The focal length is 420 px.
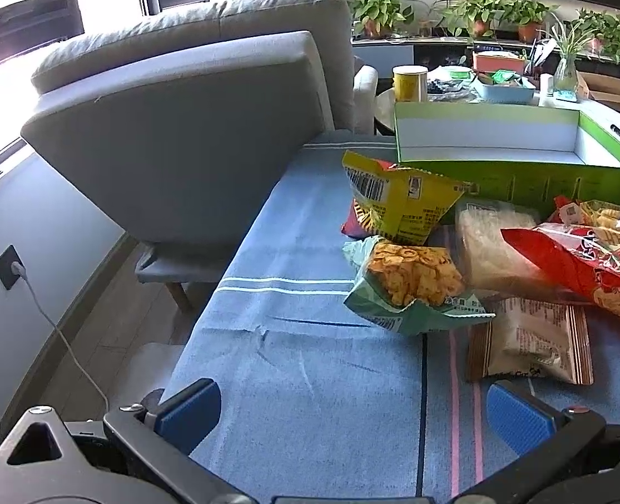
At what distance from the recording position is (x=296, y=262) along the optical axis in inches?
13.45

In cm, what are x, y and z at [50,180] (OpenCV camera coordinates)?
(-69.3, -20.1, 94.0)

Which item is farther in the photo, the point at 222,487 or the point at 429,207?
the point at 429,207

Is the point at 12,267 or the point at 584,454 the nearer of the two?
the point at 584,454

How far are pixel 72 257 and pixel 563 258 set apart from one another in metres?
1.150

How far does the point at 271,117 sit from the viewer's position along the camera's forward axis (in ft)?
1.751

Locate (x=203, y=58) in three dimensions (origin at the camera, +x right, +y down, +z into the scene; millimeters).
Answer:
(-139, -248, 479)

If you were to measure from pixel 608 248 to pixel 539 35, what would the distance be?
88.51 inches

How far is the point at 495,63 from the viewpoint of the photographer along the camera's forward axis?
1.040 m

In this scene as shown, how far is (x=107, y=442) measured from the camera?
0.276 ft

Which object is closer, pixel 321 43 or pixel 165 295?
pixel 321 43

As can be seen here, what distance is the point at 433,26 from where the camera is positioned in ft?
6.590

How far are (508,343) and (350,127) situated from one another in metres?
0.551

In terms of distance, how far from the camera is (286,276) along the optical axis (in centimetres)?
33.0

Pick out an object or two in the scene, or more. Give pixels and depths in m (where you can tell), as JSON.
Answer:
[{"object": "red bag", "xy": [596, 263], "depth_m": 0.203}, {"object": "brown packet", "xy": [529, 342], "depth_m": 0.212}, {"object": "grey sofa", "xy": [196, 125], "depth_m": 0.549}, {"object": "green cracker bag", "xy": [410, 286], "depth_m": 0.222}, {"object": "empty green box", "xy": [518, 158]}, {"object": "yellow bag", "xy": [401, 197], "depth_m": 0.266}]

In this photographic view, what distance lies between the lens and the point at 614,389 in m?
0.192

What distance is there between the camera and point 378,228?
0.962 ft

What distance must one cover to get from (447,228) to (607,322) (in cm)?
15.8
